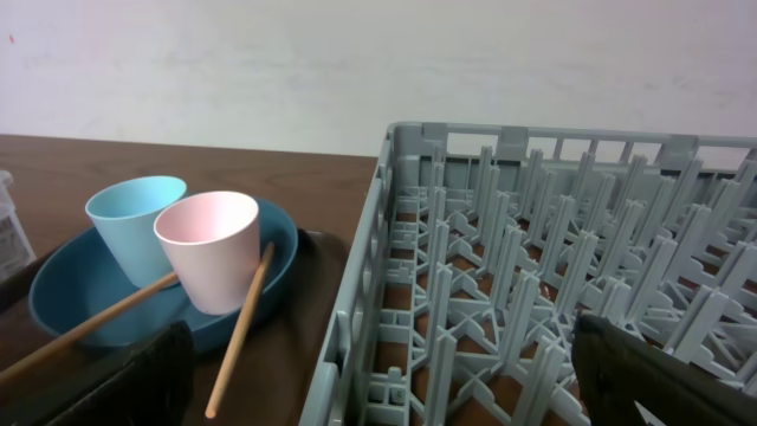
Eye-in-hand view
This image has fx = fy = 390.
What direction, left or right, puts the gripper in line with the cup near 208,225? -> Hmm, left.
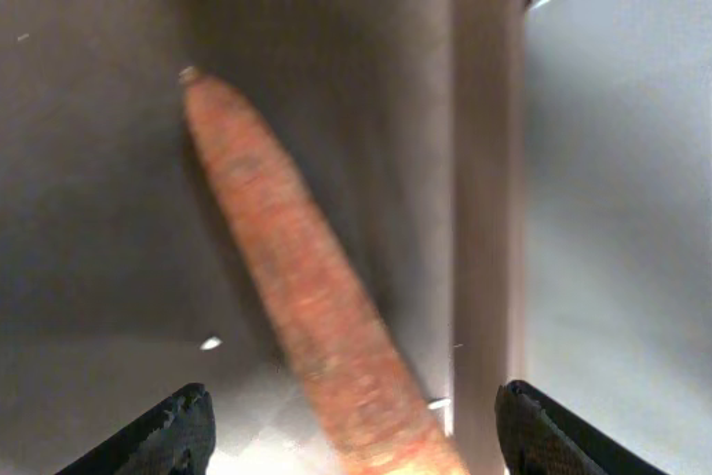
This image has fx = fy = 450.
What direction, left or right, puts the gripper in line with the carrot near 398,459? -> Hmm, right.
